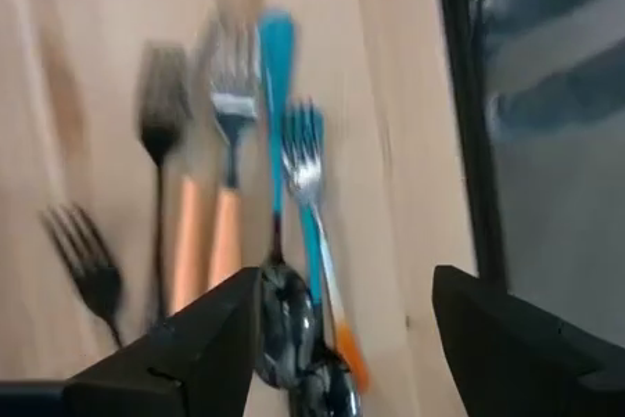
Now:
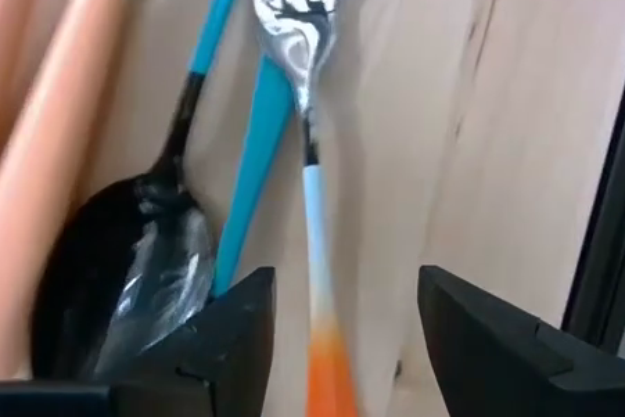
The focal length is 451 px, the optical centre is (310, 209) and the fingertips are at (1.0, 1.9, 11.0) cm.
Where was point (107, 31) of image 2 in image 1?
[235, 209]
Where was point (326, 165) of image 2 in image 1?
[330, 238]
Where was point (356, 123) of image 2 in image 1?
[340, 213]
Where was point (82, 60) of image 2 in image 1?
[229, 225]
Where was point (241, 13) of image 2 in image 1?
[284, 186]
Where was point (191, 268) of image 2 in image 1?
[302, 307]
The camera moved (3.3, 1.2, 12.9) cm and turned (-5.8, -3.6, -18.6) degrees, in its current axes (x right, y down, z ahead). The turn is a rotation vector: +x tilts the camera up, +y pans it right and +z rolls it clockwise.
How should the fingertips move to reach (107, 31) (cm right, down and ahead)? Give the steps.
Match in image 1: (235, 209)
Lens distortion: small
Corrected for the turn = (235, 209) rotated by (5.8, 3.6, 18.6) degrees = (274, 145)
Disparity in x = 274 - 107 = 167 px
Pixels from centre = 274 - 310 = -36 px
Depth = (focal length * move right - pixels from centre * move ahead) / disparity = (451 * 3.3 - (-36) * 12.9) / 167 = (1488.3 - (-464.4)) / 167 = 1952.7 / 167 = 11.7 cm
Right of the camera = (x - centre x) * depth / focal length = (107 - 310) * 11.7 / 451 = -5.3 cm
Down from the camera = (y - centre y) * depth / focal length = (31 - 209) * 11.7 / 451 = -4.6 cm
From the fingertips = (right, down, depth) - fingertips = (-5.3, -4.6, 11.7) - (1.0, 1.9, 11.0) = (-6.3, -6.5, 0.7) cm
Between the fingers? no
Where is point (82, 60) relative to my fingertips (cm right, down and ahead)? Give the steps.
Match in image 1: (229, 225)
Lens distortion: small
Corrected for the turn = (229, 225) rotated by (5.8, 3.6, 18.6) degrees = (264, 158)
Disparity in x = 264 - 82 = 182 px
Pixels from centre = 264 - 310 = -46 px
Depth = (focal length * move right - pixels from centre * move ahead) / disparity = (451 * 3.3 - (-46) * 12.9) / 182 = (1488.3 - (-593.4)) / 182 = 2081.7 / 182 = 11.4 cm
Right of the camera = (x - centre x) * depth / focal length = (82 - 310) * 11.4 / 451 = -5.8 cm
Down from the camera = (y - centre y) * depth / focal length = (60 - 209) * 11.4 / 451 = -3.8 cm
From the fingertips = (right, down, depth) - fingertips = (-5.8, -3.8, 11.4) - (1.0, 1.9, 11.0) = (-6.8, -5.7, 0.4) cm
Between the fingers? no
